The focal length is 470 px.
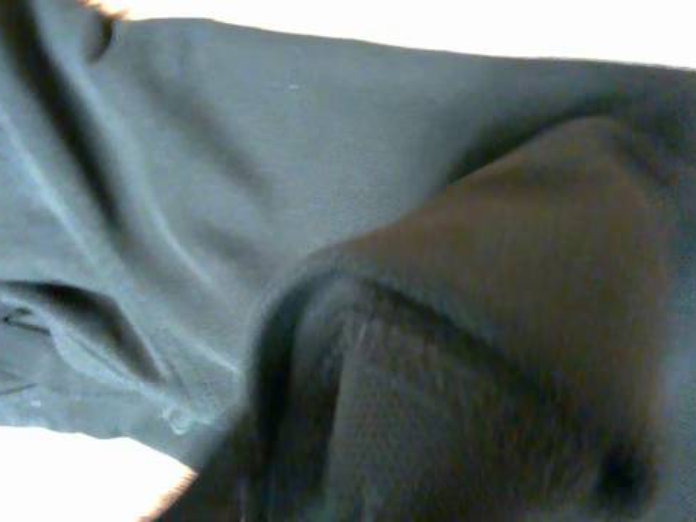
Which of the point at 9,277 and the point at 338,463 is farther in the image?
the point at 9,277

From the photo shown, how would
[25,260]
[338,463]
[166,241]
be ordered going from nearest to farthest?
1. [338,463]
2. [166,241]
3. [25,260]

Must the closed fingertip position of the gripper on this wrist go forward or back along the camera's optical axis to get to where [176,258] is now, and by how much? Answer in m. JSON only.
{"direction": "forward", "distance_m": 0.064}

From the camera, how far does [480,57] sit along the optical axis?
0.129 metres

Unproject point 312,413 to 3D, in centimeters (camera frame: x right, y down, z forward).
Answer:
(-0.6, 2.7, 8.4)

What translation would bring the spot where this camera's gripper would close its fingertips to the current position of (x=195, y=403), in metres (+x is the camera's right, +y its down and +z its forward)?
(-0.048, 0.019, 0.076)

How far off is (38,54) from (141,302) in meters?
0.098

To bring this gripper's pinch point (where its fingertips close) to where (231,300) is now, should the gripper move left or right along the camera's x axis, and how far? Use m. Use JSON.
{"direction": "left", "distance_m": 0.029}

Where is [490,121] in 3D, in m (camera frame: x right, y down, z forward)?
(0.038, -0.038, 0.131)

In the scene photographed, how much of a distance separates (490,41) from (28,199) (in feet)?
0.564

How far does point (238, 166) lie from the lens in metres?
0.152

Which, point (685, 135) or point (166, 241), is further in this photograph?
point (166, 241)

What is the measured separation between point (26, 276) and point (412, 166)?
16.3 centimetres

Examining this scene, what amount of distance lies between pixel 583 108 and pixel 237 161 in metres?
0.100

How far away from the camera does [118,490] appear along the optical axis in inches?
10.69

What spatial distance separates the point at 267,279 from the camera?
5.91 inches

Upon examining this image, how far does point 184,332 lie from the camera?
16.0 cm

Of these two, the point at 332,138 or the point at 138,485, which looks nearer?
the point at 332,138

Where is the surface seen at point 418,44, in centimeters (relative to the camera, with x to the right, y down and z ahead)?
(1.9, -6.1, 13.4)

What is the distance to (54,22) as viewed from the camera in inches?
6.32

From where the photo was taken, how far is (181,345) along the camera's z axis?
164mm

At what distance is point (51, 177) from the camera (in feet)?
0.521

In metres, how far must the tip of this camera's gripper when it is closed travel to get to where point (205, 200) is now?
0.090

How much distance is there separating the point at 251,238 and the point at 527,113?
0.088 m

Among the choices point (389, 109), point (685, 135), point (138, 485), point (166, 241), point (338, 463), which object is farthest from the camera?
point (138, 485)

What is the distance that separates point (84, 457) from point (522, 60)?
1.011ft

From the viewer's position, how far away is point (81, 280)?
17.7cm
